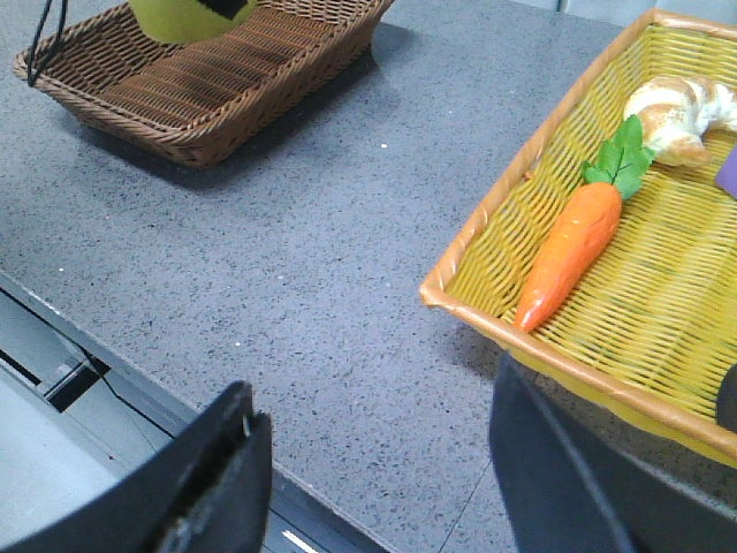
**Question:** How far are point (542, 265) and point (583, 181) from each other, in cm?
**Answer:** 10.9 cm.

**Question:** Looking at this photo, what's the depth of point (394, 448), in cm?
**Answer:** 32.9 cm.

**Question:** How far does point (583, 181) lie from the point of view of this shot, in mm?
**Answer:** 445 mm.

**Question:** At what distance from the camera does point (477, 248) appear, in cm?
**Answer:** 35.4 cm.

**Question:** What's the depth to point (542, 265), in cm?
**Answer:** 37.6 cm.

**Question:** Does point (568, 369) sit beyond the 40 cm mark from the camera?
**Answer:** No.

